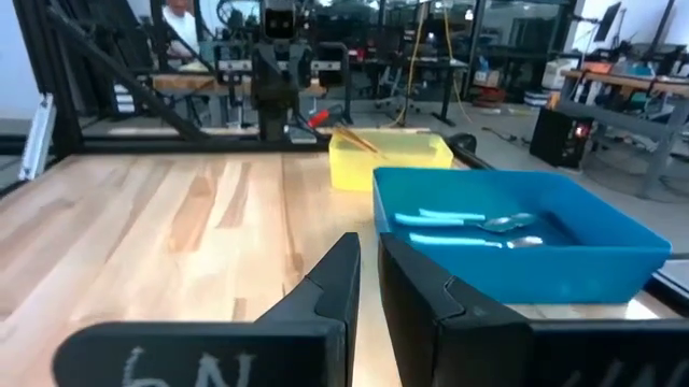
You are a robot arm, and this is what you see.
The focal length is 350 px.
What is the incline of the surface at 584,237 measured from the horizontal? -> approximately 70 degrees
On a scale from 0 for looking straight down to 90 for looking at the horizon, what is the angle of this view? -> approximately 64 degrees
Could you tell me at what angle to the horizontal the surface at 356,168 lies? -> approximately 90 degrees
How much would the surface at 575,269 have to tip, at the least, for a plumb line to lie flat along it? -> approximately 6 degrees
